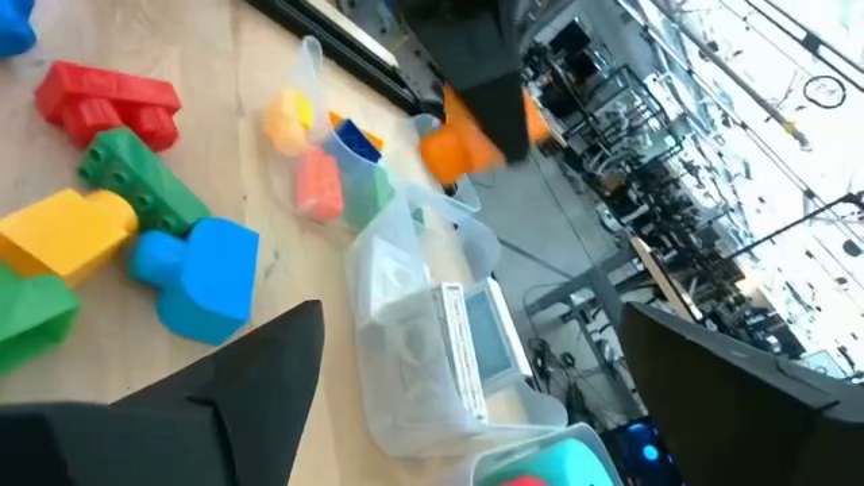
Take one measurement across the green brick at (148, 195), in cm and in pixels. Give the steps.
True size ≈ 6.5 cm
Edges: (93, 140), (186, 233)
Apparent size = √((186 - 93)² + (233 - 140)²) = 132 px
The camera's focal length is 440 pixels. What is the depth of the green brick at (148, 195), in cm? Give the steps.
Depth = focal length × true size / apparent size = 440 × 6.5 / 132 = 21.7 cm
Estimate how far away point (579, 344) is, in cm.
323.1
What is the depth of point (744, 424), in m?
0.070
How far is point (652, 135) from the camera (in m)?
4.825
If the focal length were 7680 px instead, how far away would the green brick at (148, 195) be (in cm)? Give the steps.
Depth = focal length × true size / apparent size = 7680 × 6.5 / 132 = 378.2 cm
